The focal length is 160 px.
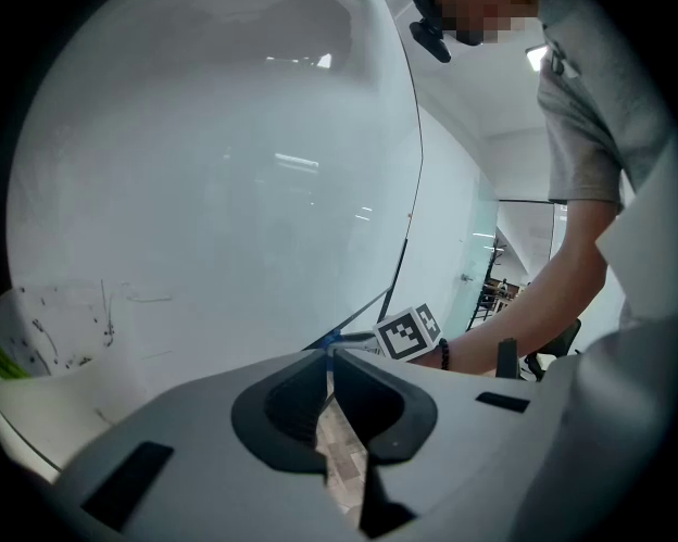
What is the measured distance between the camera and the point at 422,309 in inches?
9.24

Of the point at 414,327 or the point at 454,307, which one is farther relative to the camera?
the point at 454,307

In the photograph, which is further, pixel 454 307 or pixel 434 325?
pixel 454 307

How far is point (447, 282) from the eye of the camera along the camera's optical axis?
1651 mm

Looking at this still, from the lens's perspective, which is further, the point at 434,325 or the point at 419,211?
the point at 419,211

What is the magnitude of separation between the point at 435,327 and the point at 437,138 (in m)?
1.806

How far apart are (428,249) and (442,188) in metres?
0.605

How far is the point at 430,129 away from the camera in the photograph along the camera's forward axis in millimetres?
1111

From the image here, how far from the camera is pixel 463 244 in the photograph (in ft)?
5.325

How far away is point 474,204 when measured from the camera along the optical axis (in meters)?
1.567

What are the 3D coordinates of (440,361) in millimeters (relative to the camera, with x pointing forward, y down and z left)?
(202, 133, -150)

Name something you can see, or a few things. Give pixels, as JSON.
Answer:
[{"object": "board", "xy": [205, 185]}]

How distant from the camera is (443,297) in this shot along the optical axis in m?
1.691

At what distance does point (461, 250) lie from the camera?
1630 mm

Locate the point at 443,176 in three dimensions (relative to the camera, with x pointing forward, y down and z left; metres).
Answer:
(1.279, -0.894, -1.001)

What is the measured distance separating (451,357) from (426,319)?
6.9 cm

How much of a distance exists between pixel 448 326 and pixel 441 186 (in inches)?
64.37

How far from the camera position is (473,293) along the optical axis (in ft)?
6.243
